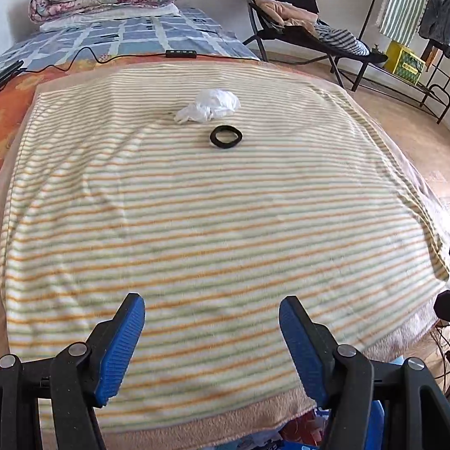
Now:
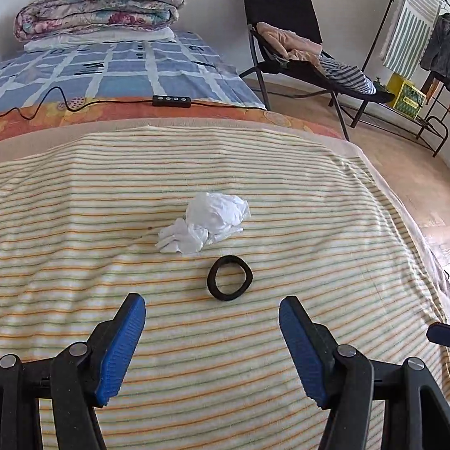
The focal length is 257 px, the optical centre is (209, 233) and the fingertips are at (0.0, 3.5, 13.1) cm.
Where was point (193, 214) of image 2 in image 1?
[199, 100]
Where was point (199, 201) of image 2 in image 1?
[203, 93]
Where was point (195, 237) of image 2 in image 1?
[201, 111]
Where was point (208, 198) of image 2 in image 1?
[209, 90]
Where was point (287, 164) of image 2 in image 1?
[272, 87]
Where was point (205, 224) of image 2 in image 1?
[208, 104]
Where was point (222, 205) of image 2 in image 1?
[219, 93]
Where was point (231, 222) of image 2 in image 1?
[226, 105]
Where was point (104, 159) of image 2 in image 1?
[134, 83]
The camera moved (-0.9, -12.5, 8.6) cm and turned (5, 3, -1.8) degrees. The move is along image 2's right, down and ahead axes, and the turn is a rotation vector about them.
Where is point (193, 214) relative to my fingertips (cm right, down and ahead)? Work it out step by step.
Same point in image 1: (199, 100)
Lens distortion: too large to triangulate
Depth ~ 21.2 cm
Right of the camera = (x - centre x) * depth / focal length = (193 - 209) * 21.2 / 257 = -1.3 cm
Down from the camera = (y - centre y) * depth / focal length = (214 - 233) * 21.2 / 257 = -1.6 cm
Offset = (right, down, depth) - fingertips = (-1.3, -1.6, 21.2) - (0.0, 3.5, 13.1) = (-1.3, -5.1, 8.1) cm
Between the fingers? no
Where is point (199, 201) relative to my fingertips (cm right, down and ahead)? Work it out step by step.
Same point in image 1: (203, 93)
Lens distortion: too large to triangulate
Depth ~ 21.6 cm
Right of the camera = (x - centre x) * depth / focal length = (199 - 209) * 21.6 / 257 = -0.8 cm
Down from the camera = (y - centre y) * depth / focal length = (201 - 233) * 21.6 / 257 = -2.7 cm
Offset = (right, down, depth) - fingertips = (-0.8, -2.7, 21.6) - (0.0, 3.5, 13.1) = (-0.8, -6.2, 8.5) cm
Between the fingers? no
